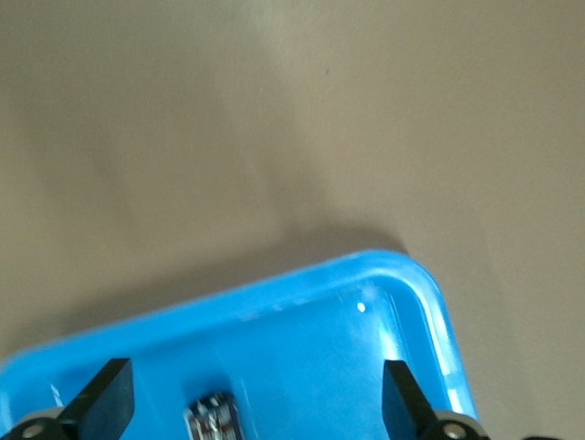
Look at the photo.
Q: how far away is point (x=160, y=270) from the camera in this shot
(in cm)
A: roughly 25.5cm
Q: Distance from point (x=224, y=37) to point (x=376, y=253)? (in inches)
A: roughly 5.9in
